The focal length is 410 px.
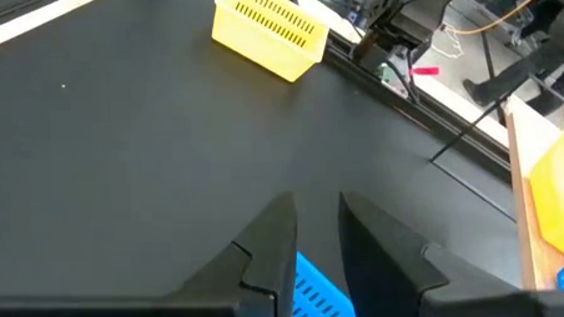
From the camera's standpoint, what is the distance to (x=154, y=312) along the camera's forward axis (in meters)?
0.03

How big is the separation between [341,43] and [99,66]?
0.40m

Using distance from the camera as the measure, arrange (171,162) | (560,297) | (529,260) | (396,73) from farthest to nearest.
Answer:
1. (396,73)
2. (171,162)
3. (529,260)
4. (560,297)

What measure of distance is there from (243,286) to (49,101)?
377 mm

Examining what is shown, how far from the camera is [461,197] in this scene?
0.58 metres

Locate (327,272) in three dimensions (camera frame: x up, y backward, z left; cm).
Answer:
(-10.9, -39.2, -4.4)

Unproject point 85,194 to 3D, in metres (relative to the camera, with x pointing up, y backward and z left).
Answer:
(-0.028, -0.330, 0.158)

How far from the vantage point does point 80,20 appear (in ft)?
1.48

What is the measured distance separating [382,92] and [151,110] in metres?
0.38

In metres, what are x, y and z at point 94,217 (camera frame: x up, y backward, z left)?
(-0.046, -0.322, 0.147)

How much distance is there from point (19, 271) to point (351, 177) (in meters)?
0.35

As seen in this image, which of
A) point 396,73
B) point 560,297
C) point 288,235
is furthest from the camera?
point 396,73

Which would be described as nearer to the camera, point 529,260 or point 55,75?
point 529,260

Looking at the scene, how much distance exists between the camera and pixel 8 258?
27.7cm

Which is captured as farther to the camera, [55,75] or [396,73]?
[396,73]

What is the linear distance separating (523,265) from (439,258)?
0.30 meters

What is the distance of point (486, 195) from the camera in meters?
0.62

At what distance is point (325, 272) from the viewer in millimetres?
392

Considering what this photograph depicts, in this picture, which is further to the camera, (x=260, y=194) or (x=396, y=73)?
(x=396, y=73)

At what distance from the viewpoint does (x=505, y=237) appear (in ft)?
1.88

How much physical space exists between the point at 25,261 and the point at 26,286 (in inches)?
0.70

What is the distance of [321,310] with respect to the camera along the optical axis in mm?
317

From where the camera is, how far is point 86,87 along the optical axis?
39.7 cm
